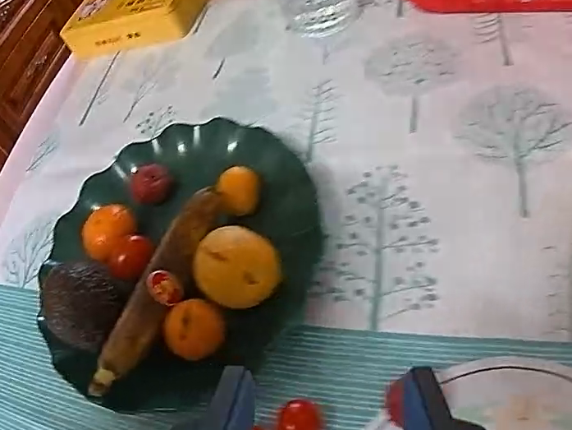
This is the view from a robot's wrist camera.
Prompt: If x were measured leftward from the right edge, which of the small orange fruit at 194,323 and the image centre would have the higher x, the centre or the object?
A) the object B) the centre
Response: A

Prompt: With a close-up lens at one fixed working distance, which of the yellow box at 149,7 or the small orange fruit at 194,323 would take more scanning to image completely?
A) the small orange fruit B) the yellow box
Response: B

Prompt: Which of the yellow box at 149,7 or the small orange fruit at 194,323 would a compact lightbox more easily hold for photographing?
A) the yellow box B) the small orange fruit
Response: B

